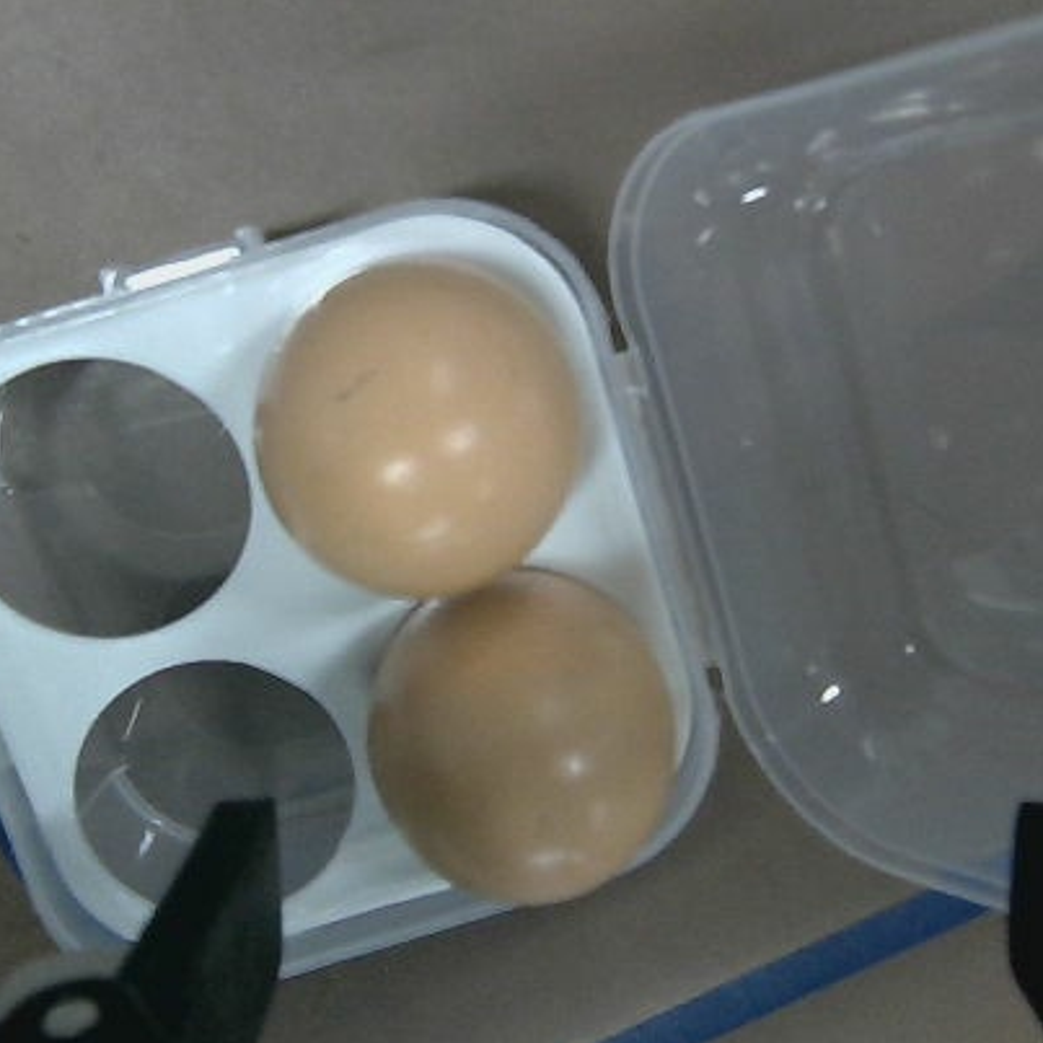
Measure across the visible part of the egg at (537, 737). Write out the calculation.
True size ≈ 3.9 cm
Edges: (382, 794), (666, 690)
Size in the image = sqrt((666 - 382)^2 + (794 - 690)^2) = 302 px
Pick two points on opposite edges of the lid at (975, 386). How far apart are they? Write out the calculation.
True size ≈ 15.3 cm
Edges: (975, 40), (975, 896)
Size in the image = 896 - 40 = 856 px
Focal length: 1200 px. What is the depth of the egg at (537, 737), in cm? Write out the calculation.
Distance from the camera = focal length * true size / size in the image = 1200 * 3.9 / 302 = 15.5 cm
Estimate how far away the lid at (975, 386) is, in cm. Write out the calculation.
Distance from the camera = focal length * true size / size in the image = 1200 * 15.3 / 856 = 21.4 cm
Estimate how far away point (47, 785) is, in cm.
17.5
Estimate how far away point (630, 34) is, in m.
0.19
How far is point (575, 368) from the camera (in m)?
0.16
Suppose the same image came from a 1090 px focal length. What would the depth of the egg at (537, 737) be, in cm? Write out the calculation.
Distance from the camera = focal length * true size / size in the image = 1090 * 3.9 / 302 = 14.1 cm
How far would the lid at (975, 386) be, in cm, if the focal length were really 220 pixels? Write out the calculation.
Distance from the camera = focal length * true size / size in the image = 220 * 15.3 / 856 = 3.9 cm
